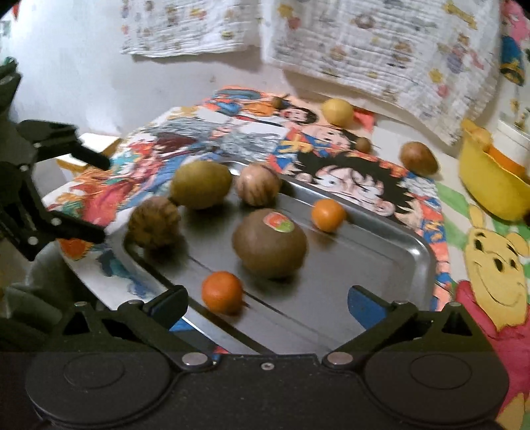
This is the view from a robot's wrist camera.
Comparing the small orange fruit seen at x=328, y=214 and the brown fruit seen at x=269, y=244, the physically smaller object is the small orange fruit.
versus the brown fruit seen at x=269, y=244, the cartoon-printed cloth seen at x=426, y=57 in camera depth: farther
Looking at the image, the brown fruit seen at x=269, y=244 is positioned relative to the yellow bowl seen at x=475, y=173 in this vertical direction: down.
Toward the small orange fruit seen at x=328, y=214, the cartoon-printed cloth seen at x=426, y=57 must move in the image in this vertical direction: down.
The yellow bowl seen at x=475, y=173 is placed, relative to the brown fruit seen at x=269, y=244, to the right in this shot.
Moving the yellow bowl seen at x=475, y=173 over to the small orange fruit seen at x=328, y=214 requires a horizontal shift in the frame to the left.
